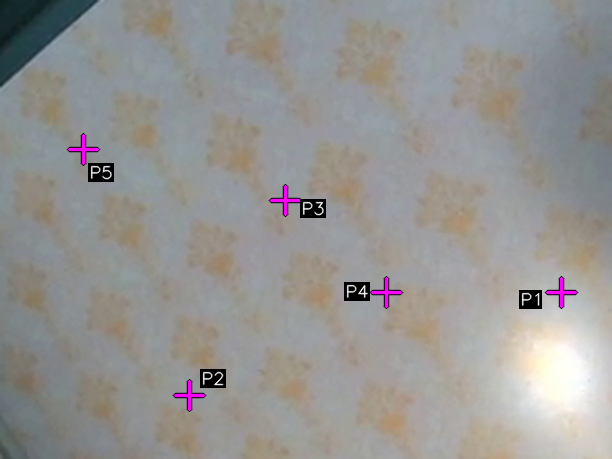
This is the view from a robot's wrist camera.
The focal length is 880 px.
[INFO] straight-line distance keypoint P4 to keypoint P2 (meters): 0.238
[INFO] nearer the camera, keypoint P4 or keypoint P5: keypoint P4
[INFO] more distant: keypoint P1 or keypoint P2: keypoint P2
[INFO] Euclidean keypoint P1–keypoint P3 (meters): 0.234
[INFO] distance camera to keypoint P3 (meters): 0.723
